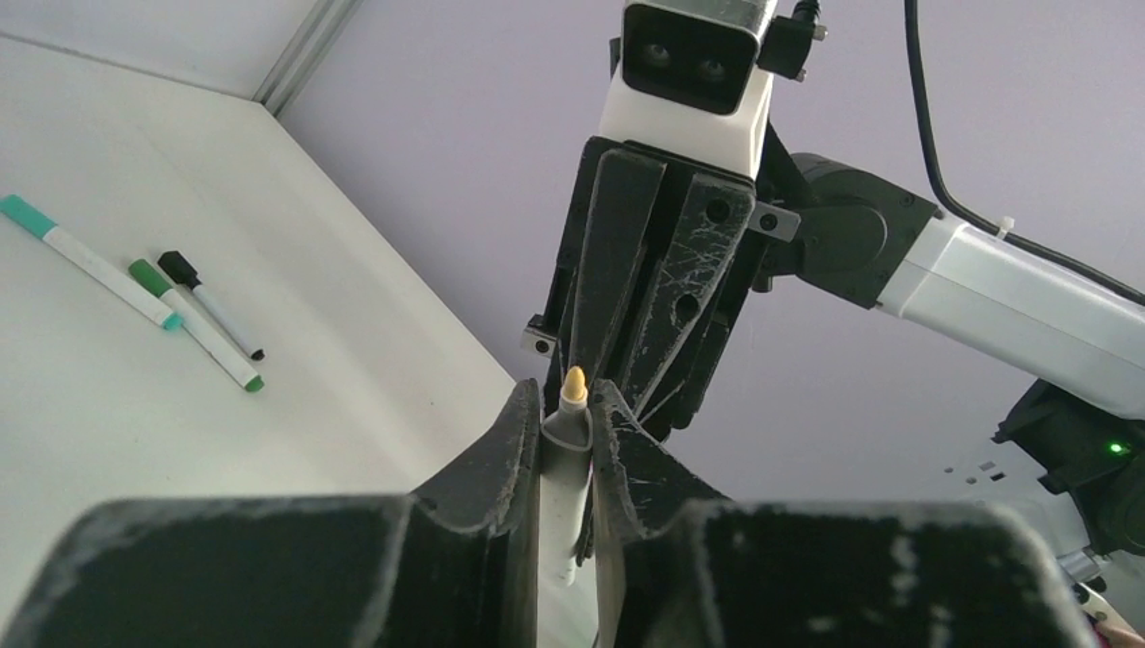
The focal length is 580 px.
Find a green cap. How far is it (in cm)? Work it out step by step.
Position in the image: (141, 269)
Edge pixels: (133, 262), (163, 292)
Size in the image = √((163 − 133)² + (292 − 262)²) = 42 px
Physical size ≈ 3.0 cm
Depth = focal length × physical size ÷ size in the image = 580 × 3.0 ÷ 42 = 41.4 cm
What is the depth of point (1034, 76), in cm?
58.3
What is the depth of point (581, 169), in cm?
20.1
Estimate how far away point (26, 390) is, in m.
0.30
